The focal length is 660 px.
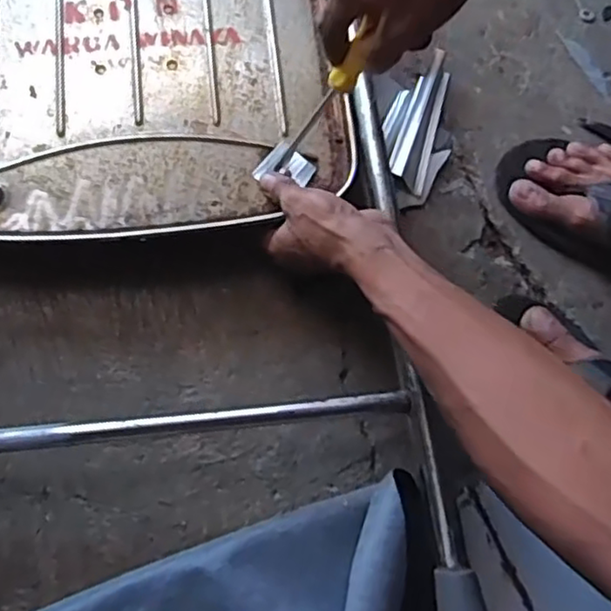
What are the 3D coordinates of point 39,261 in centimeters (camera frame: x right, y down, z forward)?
(-23.3, -3.9, 55.1)

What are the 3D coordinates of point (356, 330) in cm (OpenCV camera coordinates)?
(4.2, 1.8, 59.1)

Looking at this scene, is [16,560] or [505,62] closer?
[16,560]

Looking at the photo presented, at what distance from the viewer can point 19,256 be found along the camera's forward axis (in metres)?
0.546

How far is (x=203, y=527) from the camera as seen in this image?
1.751 ft

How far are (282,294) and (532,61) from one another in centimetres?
37.2

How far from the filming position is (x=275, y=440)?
1.824ft

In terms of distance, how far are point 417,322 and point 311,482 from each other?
0.180 meters

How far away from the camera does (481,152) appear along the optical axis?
650 mm

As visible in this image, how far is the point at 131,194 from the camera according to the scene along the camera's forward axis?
1.794 ft

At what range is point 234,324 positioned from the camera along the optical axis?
22.71 inches

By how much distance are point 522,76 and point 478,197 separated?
153 mm

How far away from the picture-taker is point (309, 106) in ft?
1.893

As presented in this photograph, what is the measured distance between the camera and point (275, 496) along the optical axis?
55.0cm

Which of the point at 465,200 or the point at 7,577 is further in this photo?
the point at 465,200

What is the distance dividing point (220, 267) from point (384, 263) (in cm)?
16.5

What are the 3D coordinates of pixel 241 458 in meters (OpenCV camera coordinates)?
(-0.055, 0.118, 0.551)

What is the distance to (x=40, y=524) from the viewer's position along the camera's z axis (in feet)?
1.701

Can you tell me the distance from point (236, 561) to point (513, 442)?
229 mm

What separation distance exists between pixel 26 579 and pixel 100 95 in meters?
0.392
